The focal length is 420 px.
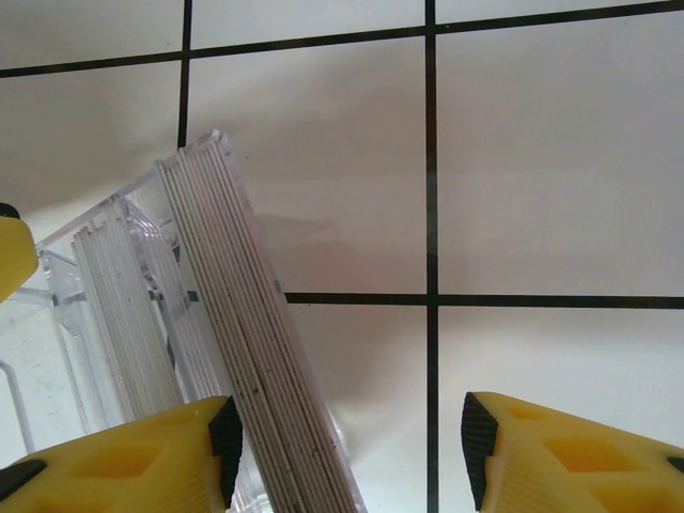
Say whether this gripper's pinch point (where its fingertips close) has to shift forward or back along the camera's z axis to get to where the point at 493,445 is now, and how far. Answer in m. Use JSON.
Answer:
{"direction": "back", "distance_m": 0.017}

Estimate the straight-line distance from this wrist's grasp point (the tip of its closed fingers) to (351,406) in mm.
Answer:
61

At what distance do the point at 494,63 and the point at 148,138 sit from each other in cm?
13.9

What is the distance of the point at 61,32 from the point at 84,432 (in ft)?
0.569

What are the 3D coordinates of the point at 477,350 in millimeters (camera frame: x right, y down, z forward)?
(47, 31, 145)

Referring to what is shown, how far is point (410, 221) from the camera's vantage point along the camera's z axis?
5.99 inches

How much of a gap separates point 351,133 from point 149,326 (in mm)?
100

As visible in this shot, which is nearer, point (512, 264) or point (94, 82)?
point (512, 264)

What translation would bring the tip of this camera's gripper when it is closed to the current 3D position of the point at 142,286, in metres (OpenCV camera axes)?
(-0.049, -0.028, 0.006)

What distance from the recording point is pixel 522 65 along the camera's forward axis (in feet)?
0.490

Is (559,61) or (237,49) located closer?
(559,61)

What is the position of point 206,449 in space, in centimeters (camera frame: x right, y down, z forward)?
(-2.4, 3.4, 7.5)

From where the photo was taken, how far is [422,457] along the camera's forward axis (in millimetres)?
145

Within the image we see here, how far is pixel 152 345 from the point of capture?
0.319 ft

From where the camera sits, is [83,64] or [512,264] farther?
[83,64]

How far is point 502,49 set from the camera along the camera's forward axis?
15.1 centimetres

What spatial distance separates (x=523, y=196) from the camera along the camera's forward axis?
14.6cm

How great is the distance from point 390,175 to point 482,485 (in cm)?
10.5

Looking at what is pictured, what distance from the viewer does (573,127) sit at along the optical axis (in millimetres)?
144

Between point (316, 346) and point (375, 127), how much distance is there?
8.4cm

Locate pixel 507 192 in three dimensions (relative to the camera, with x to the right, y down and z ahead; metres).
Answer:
(0.058, -0.024, 0.147)

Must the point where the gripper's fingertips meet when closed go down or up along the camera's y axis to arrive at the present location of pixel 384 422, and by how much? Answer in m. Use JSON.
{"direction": "down", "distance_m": 0.023}

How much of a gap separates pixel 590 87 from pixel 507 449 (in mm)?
132

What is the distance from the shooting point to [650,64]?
0.142 metres

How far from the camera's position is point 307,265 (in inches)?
6.22
